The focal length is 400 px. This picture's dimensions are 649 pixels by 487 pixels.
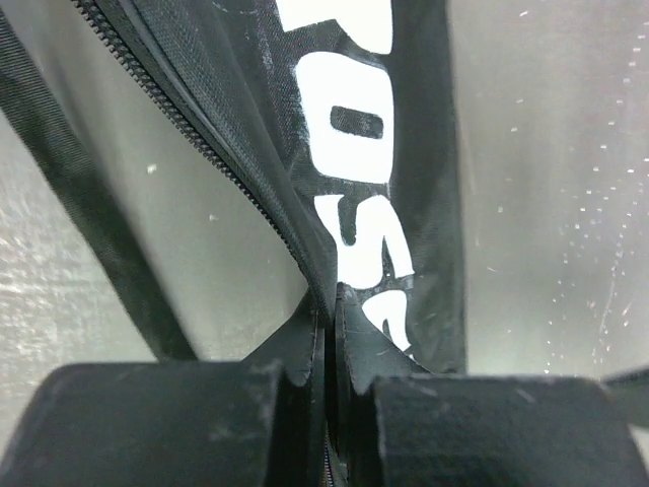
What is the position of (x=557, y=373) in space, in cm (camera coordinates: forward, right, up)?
(28.0, 16.2, -9.2)

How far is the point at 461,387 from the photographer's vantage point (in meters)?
0.033

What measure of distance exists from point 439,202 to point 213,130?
15.7cm

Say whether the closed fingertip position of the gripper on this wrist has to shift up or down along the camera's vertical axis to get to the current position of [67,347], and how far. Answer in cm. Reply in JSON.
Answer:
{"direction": "down", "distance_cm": 3.0}

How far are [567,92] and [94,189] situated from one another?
271 mm

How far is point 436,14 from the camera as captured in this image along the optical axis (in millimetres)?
210

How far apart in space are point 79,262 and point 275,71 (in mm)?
128

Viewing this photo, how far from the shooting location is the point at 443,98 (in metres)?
0.219

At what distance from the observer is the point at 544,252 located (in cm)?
25.8

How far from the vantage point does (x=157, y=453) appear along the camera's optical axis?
0.098ft

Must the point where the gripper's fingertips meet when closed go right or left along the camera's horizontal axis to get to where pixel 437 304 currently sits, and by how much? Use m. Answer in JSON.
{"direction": "right", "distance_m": 0.065}

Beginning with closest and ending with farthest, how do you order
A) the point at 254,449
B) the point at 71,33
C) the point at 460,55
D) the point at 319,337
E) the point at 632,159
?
1. the point at 254,449
2. the point at 319,337
3. the point at 71,33
4. the point at 460,55
5. the point at 632,159

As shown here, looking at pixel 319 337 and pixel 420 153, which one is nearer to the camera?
pixel 319 337

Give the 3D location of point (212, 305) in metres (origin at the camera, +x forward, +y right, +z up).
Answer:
(0.202, -0.060, -0.031)

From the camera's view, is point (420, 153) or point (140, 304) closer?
point (140, 304)

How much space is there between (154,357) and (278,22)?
17.4cm

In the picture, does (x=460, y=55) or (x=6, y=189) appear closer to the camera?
(x=6, y=189)

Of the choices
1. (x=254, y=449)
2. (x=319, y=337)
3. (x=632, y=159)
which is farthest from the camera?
(x=632, y=159)

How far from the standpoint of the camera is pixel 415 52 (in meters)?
0.210

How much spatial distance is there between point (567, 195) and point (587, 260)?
5.0 centimetres

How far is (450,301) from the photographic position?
0.243 metres

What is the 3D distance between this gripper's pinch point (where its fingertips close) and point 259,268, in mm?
68

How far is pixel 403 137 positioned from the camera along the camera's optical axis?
216mm

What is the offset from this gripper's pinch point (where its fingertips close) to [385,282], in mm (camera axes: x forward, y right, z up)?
(79, 31, -3)

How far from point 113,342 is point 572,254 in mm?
282

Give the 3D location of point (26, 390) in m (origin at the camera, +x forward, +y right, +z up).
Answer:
(0.183, -0.142, -0.068)

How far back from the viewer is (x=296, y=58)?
0.192 metres
